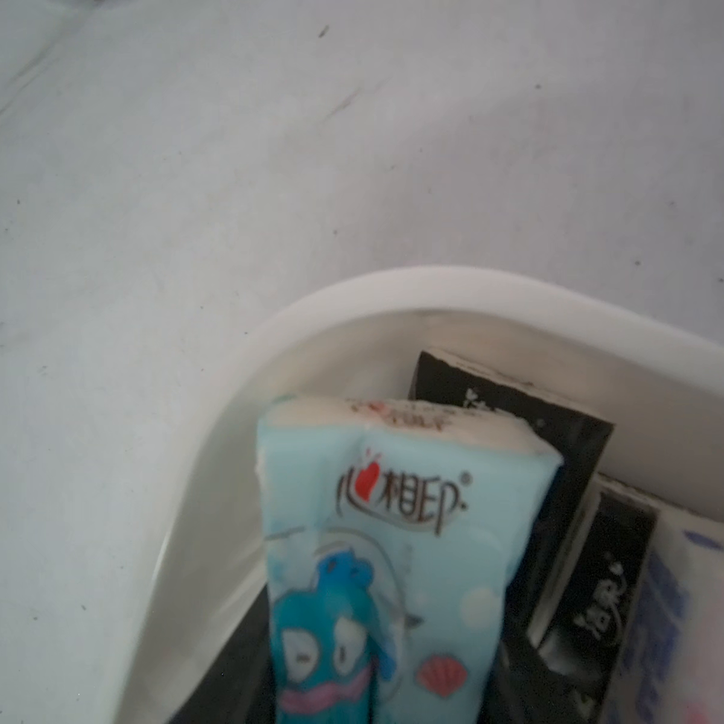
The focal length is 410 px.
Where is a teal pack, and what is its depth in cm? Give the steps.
Pixel: (403, 491)
Endpoints: (266, 560), (518, 560)
Apparent size = 518 - 266 = 252 px
Real size ≈ 4.0 cm
Depth = focal length · real size / apparent size = 410 · 4.0 / 252 = 6.5 cm
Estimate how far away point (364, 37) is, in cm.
12.2
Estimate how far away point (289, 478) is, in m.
0.064
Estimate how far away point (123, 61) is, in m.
0.141
